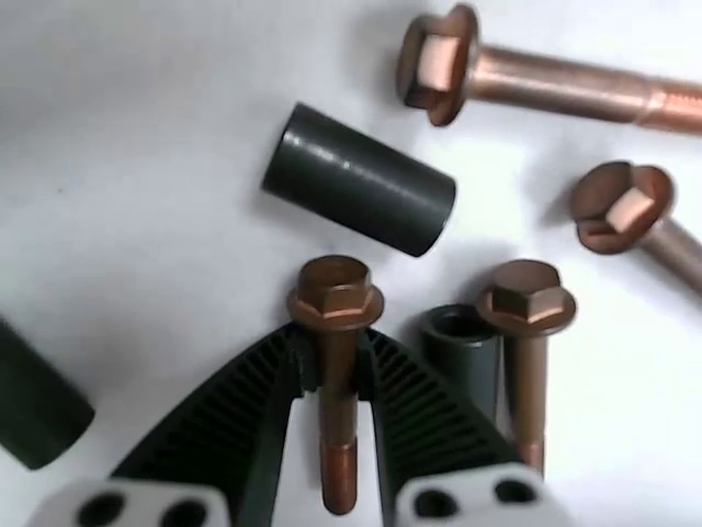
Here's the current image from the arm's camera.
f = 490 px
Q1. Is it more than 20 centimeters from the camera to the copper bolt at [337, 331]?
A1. No.

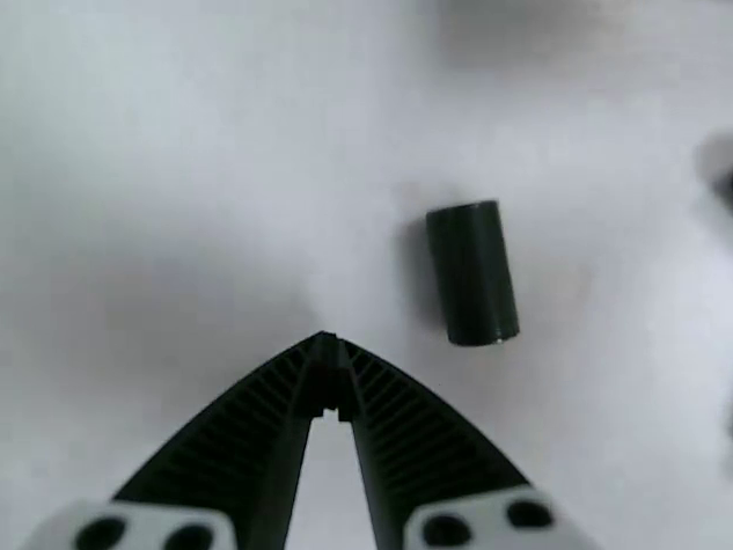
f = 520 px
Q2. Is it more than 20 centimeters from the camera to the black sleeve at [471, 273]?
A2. No.

